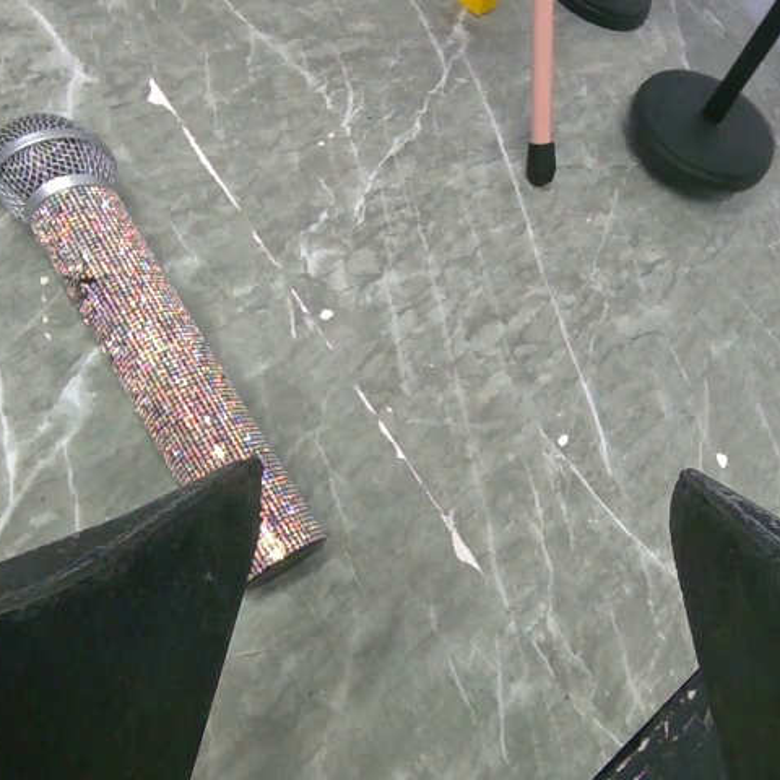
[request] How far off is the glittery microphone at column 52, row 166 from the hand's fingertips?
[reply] My estimate: 260 millimetres.
